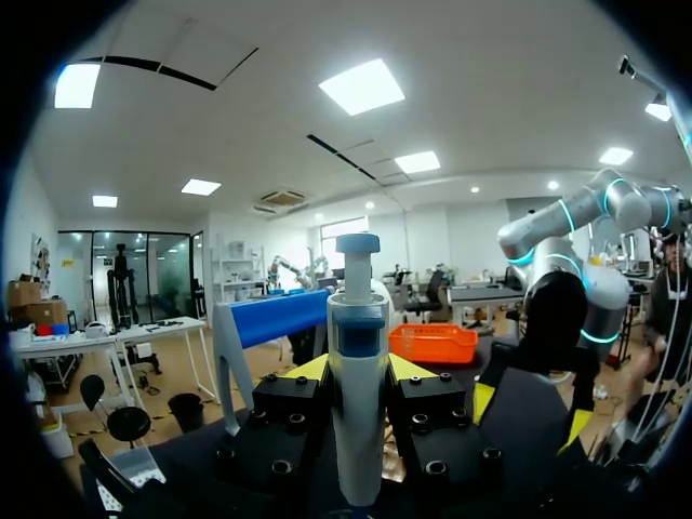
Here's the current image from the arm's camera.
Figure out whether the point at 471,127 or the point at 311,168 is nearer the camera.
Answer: The point at 471,127 is the nearer one.
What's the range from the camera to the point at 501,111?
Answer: Depth: 1.68 meters.
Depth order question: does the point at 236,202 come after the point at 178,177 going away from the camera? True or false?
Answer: True
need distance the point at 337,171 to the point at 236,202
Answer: Roughly 2.31 meters.
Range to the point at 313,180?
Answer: Roughly 3.63 meters from the viewpoint.
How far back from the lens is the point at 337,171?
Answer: Close to 3.41 meters.
